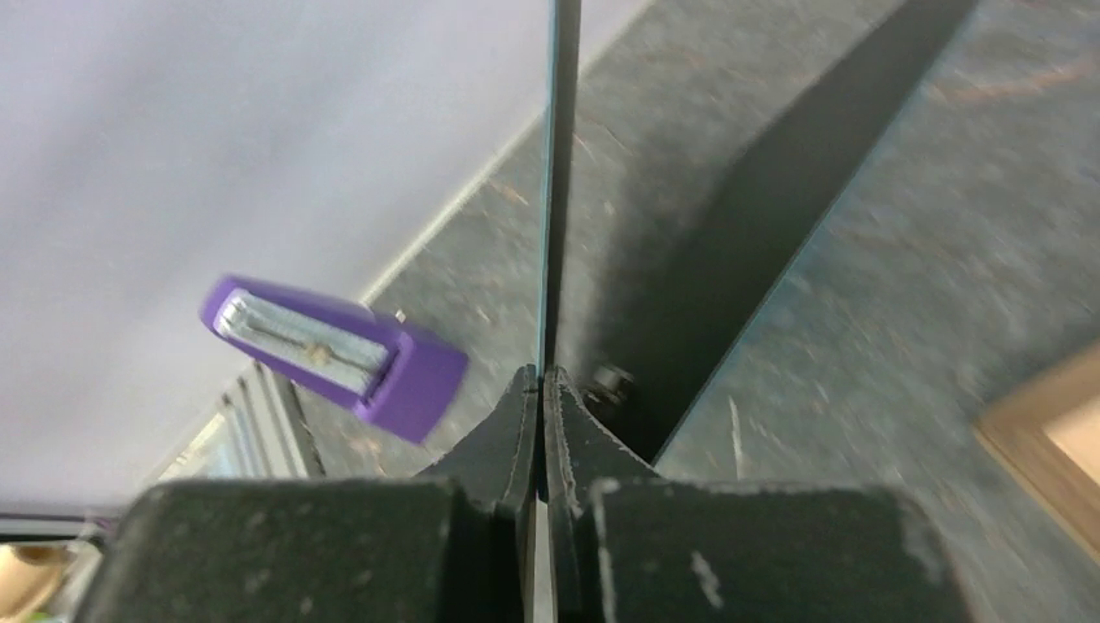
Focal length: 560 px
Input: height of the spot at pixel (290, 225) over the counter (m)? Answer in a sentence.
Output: Measured up from the counter, the spot at pixel (290, 225) is at 0.088 m.
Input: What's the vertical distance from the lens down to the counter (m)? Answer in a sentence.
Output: The camera is 0.391 m above the counter.
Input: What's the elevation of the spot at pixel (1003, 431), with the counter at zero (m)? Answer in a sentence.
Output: Measured up from the counter, the spot at pixel (1003, 431) is at 0.023 m.
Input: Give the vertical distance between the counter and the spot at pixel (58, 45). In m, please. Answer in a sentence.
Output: Measured up from the counter, the spot at pixel (58, 45) is at 0.309 m.
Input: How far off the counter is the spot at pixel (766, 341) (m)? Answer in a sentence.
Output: The spot at pixel (766, 341) is 0.000 m above the counter.
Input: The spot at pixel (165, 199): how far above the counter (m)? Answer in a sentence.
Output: The spot at pixel (165, 199) is 0.192 m above the counter.
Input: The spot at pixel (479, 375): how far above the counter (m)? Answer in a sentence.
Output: The spot at pixel (479, 375) is 0.000 m above the counter.
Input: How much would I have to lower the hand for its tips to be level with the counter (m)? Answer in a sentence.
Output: The tool tip's height over the counter is 0.266 m.
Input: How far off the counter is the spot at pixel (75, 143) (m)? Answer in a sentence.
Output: Relative to the counter, the height of the spot at pixel (75, 143) is 0.267 m.
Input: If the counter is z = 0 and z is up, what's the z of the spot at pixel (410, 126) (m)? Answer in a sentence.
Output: Relative to the counter, the height of the spot at pixel (410, 126) is 0.065 m.
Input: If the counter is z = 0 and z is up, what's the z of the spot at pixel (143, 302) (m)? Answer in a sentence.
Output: The spot at pixel (143, 302) is 0.148 m above the counter.
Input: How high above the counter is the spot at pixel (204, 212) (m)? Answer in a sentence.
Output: The spot at pixel (204, 212) is 0.161 m above the counter.
